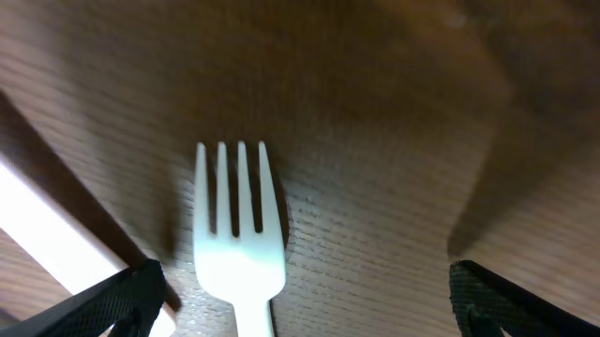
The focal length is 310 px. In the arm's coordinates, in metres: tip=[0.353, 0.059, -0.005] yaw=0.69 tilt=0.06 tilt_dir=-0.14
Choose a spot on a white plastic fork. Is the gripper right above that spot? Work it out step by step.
White plastic fork: at (240, 262)
Going straight down, the gripper lands at: (299, 260)
Offset right in the picture ≈ -0.017 m
Offset up in the picture ≈ 0.009 m
Picture right, in the arm's axes = (cos(yaw), sin(yaw)) = (cos(0.69), sin(0.69)) = (0.771, 0.637)
Picture up, in the arm's axes = (-sin(yaw), cos(yaw)) = (-0.637, 0.771)
Move = offset right × picture right + offset up × picture up = -0.017 × (0.771, 0.637) + 0.009 × (-0.637, 0.771) = (-0.019, -0.004) m
New position = tip + move = (0.353, 0.059) + (-0.019, -0.004) = (0.334, 0.055) m
Distance to move = √((-0.019)² + (-0.004)²) = 0.019 m
Lined up (within 0.02 m)? 0.019 < 0.02, so yes
